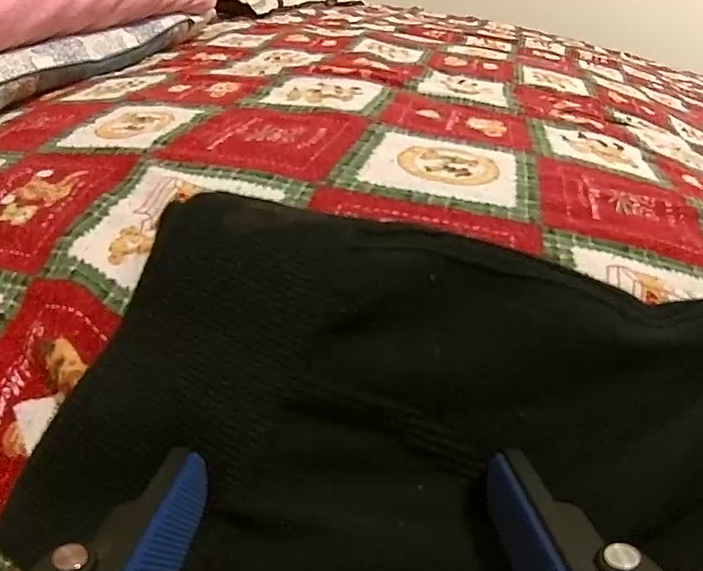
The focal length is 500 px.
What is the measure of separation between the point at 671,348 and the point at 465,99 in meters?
0.31

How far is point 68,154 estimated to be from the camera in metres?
0.25

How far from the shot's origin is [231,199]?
14.7cm

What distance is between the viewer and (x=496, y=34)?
0.87 m

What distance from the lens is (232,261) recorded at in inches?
5.16

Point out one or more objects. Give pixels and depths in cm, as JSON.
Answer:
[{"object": "bed", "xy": [439, 117], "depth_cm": 31.9}, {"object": "pale grey-blue pillow", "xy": [32, 80], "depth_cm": 35.7}]

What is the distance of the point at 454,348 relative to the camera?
0.390 feet

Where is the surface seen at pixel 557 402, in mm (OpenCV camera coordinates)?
(51, 28, 113)

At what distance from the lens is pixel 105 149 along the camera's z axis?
25.4cm

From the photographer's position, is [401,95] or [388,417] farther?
[401,95]

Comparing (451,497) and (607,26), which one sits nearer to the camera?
(451,497)

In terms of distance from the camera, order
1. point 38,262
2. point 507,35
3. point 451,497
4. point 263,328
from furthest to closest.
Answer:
point 507,35
point 38,262
point 263,328
point 451,497

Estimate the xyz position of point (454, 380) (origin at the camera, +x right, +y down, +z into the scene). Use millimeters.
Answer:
(25, 22, 115)

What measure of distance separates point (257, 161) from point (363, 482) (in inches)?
6.95

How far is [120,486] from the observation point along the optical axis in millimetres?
100

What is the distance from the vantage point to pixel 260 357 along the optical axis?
118 millimetres

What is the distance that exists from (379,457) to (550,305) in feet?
0.19

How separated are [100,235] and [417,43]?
0.54 m
